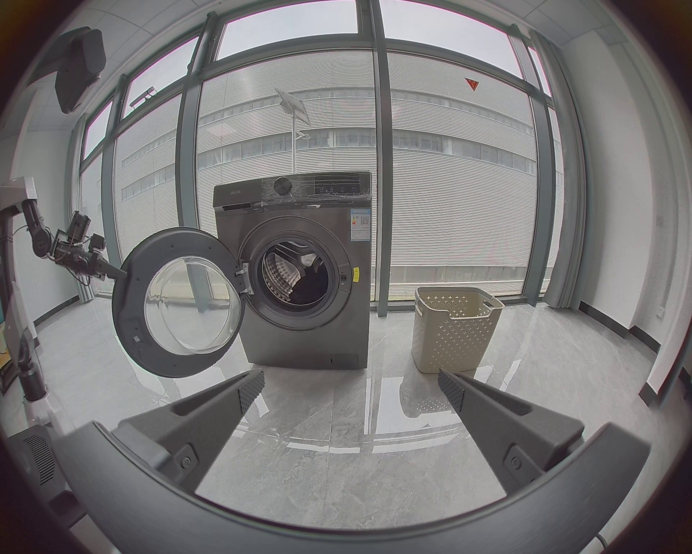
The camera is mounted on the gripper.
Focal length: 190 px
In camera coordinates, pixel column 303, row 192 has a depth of 57.1 cm.
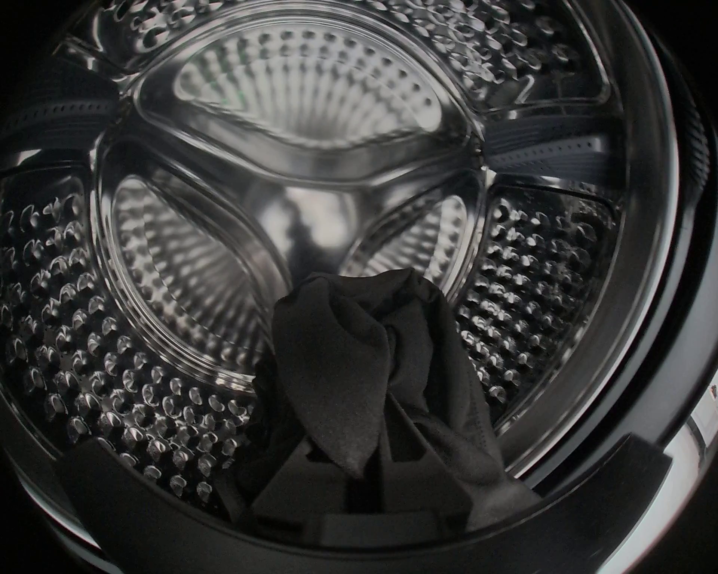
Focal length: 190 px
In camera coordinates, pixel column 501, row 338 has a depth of 22.2 cm.
